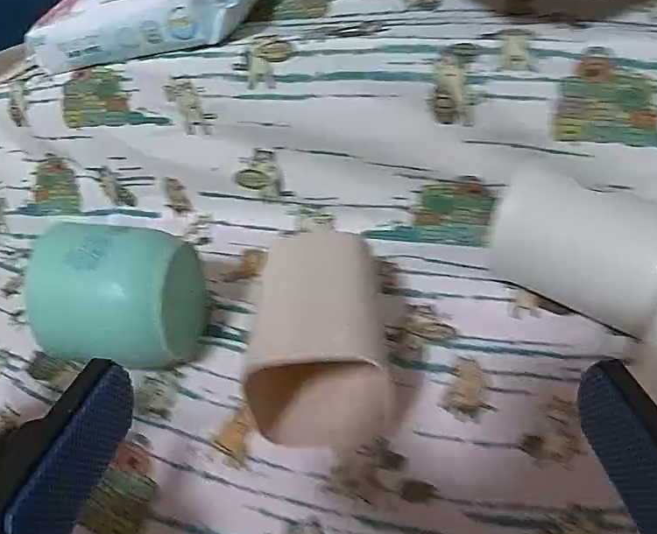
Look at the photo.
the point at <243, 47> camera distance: 35.6 centimeters
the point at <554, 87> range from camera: 29.8 centimeters
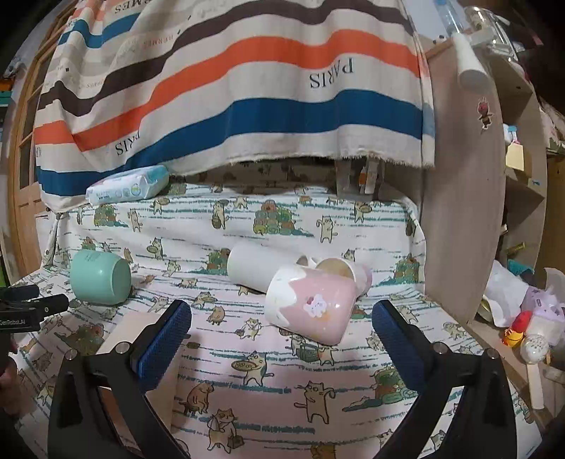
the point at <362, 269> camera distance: 35.1 centimeters
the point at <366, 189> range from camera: 37.4 centimeters
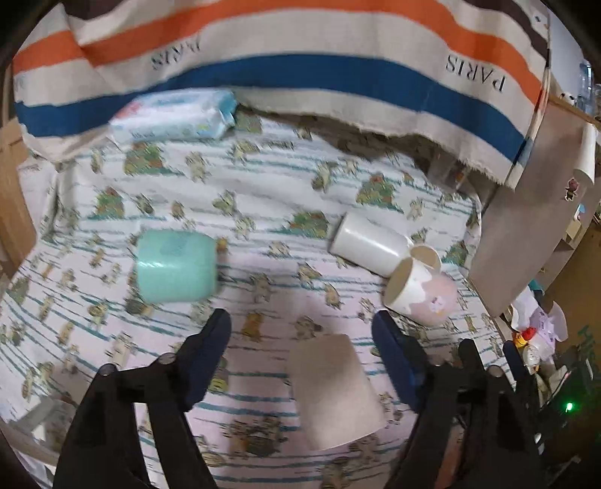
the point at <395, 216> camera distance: 41.3 centimeters
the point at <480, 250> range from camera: 42.5 centimeters
